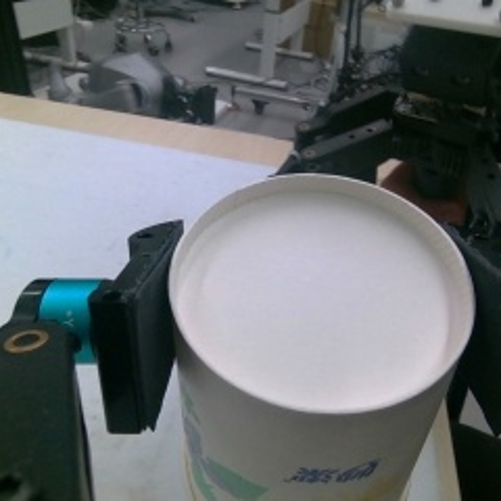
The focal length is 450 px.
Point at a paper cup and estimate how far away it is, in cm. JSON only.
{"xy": [320, 287], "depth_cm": 9.0}
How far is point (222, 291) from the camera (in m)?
0.089
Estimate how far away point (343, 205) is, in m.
0.104
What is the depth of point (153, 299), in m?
0.084
